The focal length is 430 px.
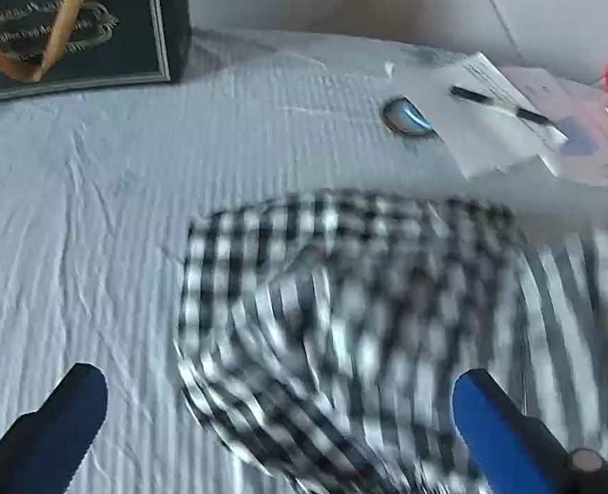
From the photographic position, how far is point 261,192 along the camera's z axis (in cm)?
37.1

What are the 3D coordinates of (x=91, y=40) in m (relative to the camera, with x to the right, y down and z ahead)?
(-0.221, -0.219, 0.380)

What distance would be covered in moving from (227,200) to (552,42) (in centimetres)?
80.3

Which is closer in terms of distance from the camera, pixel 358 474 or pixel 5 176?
pixel 358 474

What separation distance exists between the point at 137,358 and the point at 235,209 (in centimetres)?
14.6

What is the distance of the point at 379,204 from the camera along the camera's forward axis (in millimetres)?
364

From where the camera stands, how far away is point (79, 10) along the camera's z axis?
0.346m

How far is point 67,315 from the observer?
302 mm

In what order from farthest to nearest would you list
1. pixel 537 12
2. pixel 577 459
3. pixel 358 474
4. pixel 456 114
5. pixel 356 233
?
pixel 537 12, pixel 456 114, pixel 356 233, pixel 358 474, pixel 577 459

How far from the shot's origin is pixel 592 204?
1.373 ft

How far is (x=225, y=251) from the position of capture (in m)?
0.339

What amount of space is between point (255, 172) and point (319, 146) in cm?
6.7

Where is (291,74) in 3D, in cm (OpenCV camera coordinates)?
(-1.2, -19.2, 45.6)

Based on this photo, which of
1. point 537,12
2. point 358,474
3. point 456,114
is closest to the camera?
point 358,474

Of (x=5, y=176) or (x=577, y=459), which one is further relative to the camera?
(x=5, y=176)

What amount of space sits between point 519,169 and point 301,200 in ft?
0.806

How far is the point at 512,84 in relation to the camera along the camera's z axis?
0.517 metres

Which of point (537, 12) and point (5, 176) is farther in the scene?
point (537, 12)

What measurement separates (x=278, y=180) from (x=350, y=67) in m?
0.190

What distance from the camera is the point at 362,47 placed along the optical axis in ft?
1.625

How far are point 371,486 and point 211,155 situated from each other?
0.309 meters

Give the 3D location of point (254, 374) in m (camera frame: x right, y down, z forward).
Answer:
(-0.033, 0.089, 0.291)

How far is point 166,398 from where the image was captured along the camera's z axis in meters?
0.279
